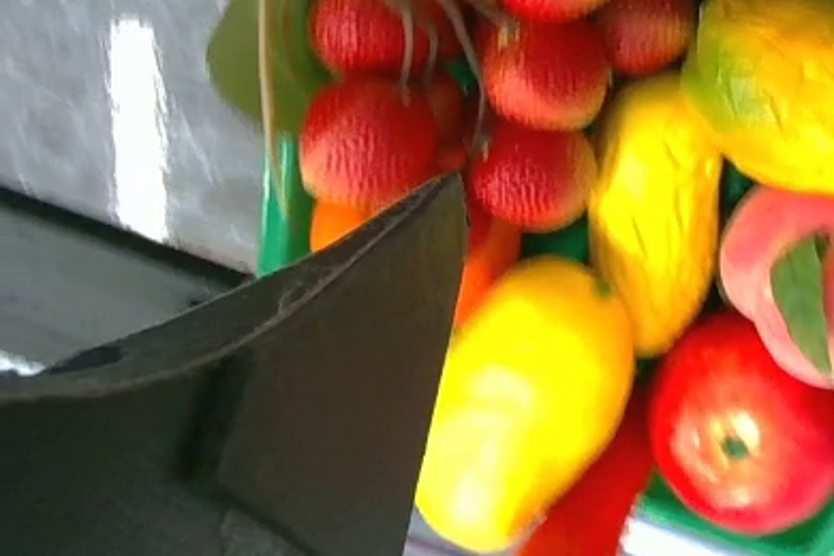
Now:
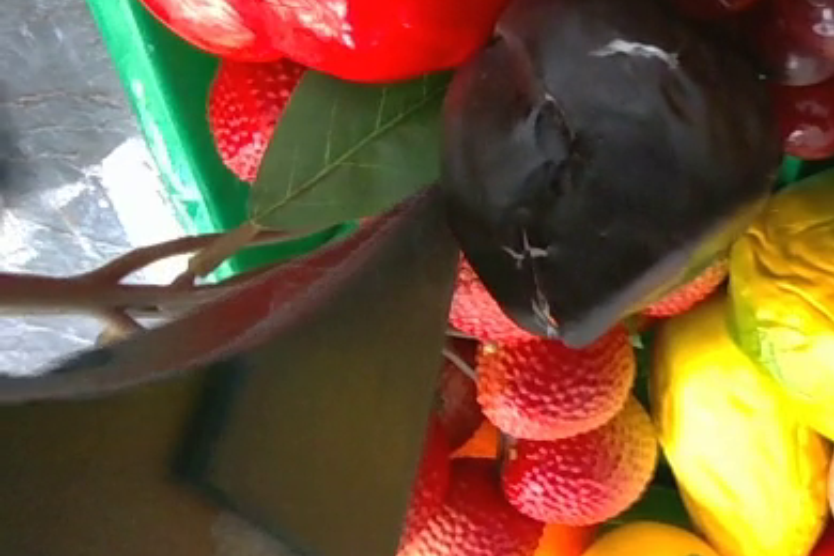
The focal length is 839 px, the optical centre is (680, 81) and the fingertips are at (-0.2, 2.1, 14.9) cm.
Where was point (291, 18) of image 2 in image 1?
out of view
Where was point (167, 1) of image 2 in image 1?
out of view
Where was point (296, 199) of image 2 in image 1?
out of view
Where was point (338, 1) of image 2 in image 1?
out of view
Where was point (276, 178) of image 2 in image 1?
out of view
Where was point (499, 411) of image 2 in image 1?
[504, 86]
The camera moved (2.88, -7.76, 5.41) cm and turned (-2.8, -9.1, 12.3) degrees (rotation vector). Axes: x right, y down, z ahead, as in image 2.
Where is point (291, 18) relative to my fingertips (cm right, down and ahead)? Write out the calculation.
Match in image 1: out of view, so can't triangulate
Estimated depth ≈ 13.4 cm
Right of the camera = (x - centre x) × depth / focal length = (291 - 680) × 13.4 / 839 = -6.2 cm
Down from the camera = (y - centre y) × depth / focal length = (18 - 81) × 13.4 / 839 = -1.0 cm
Offset = (right, down, depth) - fingertips = (-6.2, -1.0, 13.4) - (-0.2, 2.1, 14.9) = (-6.0, -3.1, -1.5) cm
Between the fingers? no
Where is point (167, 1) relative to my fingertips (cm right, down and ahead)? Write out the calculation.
Match in image 1: out of view, so can't triangulate
Estimated depth ≈ 14.0 cm
Right of the camera ≈ -8.7 cm
Down from the camera ≈ -1.4 cm
Offset = (right, down, depth) - fingertips = (-8.7, -1.4, 14.0) - (-0.2, 2.1, 14.9) = (-8.5, -3.5, -0.9) cm
Between the fingers? no
